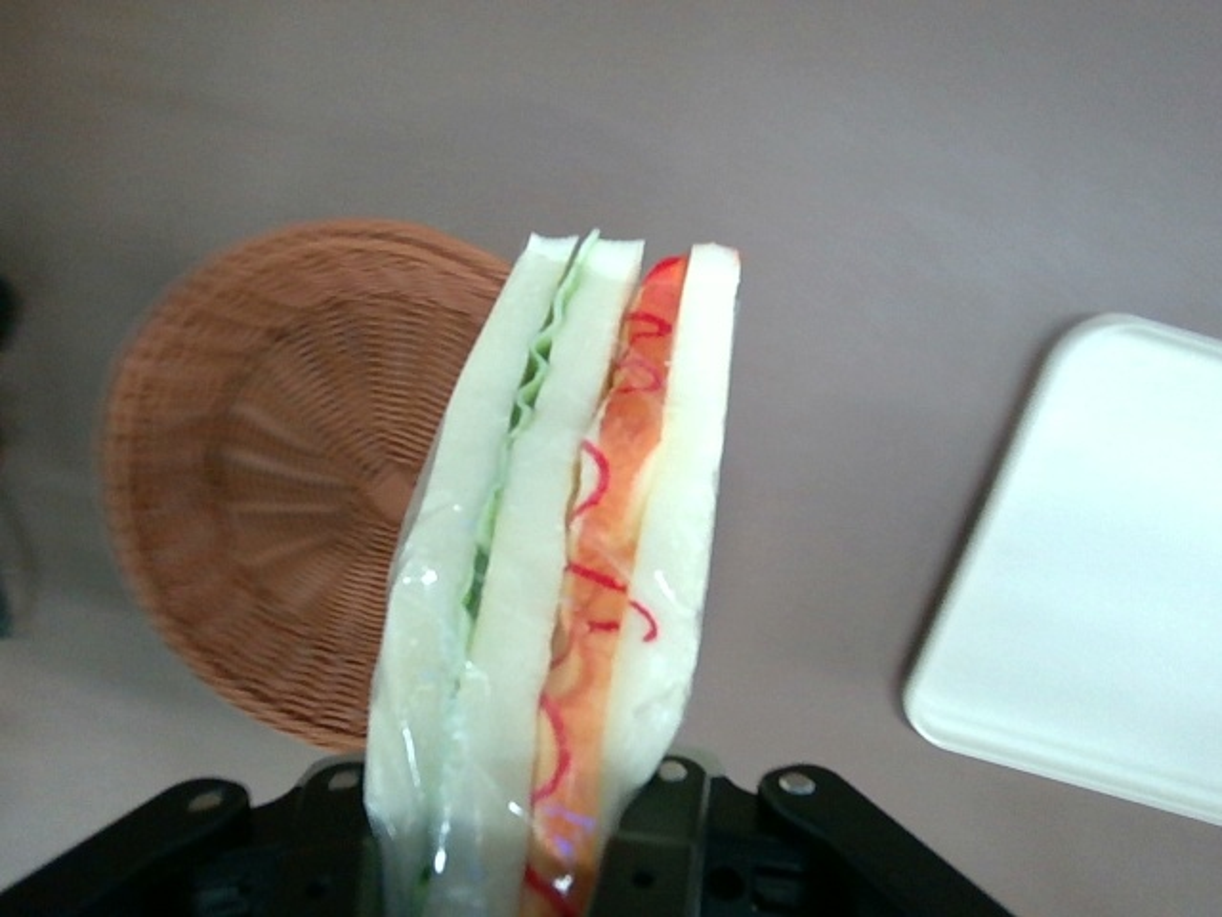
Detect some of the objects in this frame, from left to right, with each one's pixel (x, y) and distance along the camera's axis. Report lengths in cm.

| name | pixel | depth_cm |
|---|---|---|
| brown wicker basket | [270, 426] | 41.9 |
| white plastic tray | [1075, 637] | 43.3 |

